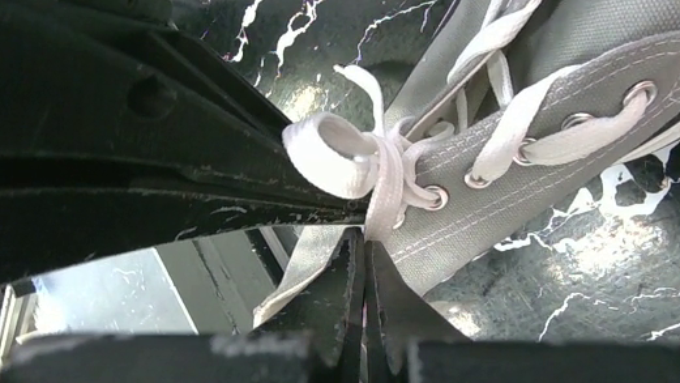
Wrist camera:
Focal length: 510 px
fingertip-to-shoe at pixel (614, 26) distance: 9.1 cm
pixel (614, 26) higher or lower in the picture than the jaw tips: higher
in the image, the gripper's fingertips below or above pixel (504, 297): above
